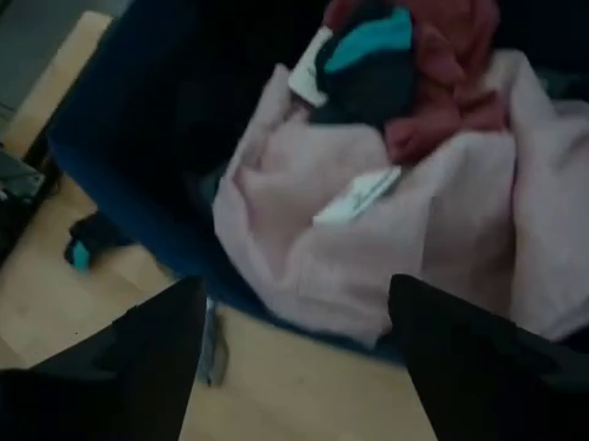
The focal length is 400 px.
Q: If you counted objects on each side of the photo's vertical midline, which side's count, left or right, would include the pink garment at pixel (x=529, y=252)?
A: right
Q: If the camera pans steadily, which direction, right or left, makes the pink garment at pixel (x=529, y=252) drop out of view soonest?
A: left
